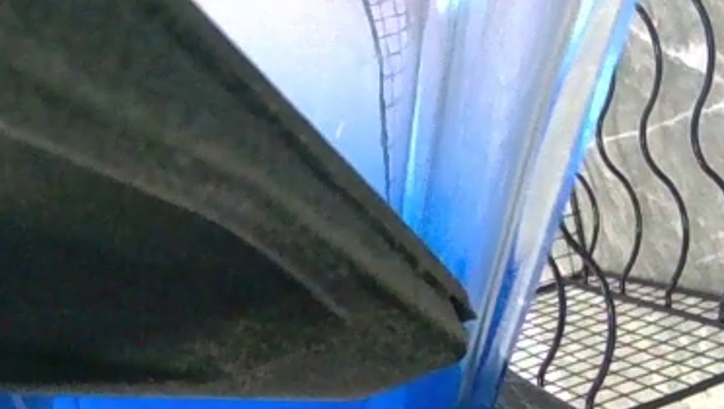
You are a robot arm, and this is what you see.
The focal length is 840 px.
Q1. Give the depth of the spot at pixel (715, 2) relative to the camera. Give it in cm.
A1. about 41 cm

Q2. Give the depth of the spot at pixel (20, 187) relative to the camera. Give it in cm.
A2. about 5 cm

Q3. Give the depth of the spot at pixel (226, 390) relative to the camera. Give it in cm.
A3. about 7 cm

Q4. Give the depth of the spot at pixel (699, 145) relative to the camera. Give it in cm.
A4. about 44 cm

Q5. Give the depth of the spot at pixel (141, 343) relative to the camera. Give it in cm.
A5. about 6 cm

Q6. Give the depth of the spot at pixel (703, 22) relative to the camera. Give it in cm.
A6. about 41 cm

